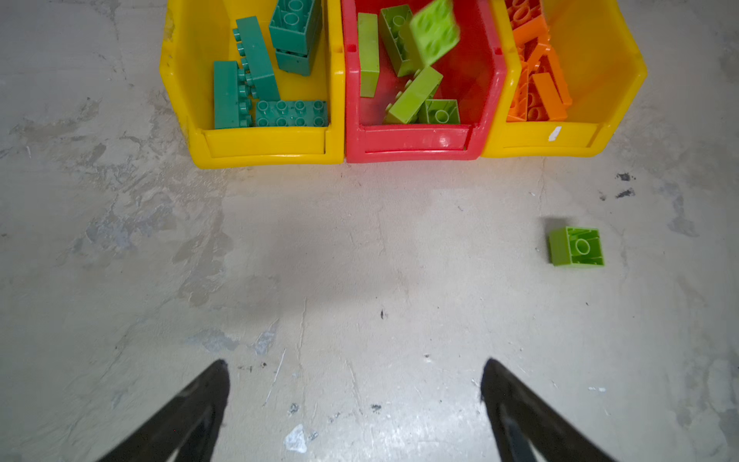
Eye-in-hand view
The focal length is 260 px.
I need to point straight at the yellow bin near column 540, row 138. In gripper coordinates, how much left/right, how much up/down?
Move the gripper 16.7 cm to the right and 4.8 cm up.

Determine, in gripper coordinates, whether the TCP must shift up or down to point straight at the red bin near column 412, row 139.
In the gripper's own frame, the vertical direction toward the red bin near column 412, row 139 is up.

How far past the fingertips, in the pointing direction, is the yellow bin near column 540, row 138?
17.2 cm.

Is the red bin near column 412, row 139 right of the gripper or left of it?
right

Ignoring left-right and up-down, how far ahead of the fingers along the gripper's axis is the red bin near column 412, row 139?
Roughly 15.9 cm.

